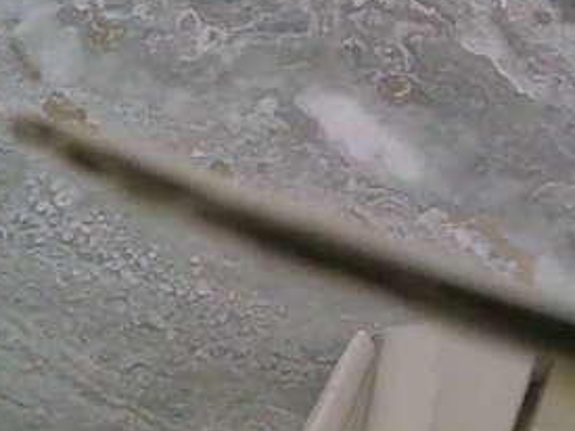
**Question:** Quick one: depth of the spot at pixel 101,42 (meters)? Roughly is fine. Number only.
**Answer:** 0.19

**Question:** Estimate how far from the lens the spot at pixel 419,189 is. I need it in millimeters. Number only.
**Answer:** 188

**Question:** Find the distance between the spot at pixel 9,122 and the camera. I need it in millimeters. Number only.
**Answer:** 180

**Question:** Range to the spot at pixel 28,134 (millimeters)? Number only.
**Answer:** 180

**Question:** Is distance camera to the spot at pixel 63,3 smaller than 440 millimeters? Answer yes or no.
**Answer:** yes

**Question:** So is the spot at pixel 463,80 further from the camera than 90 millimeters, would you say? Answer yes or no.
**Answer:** yes

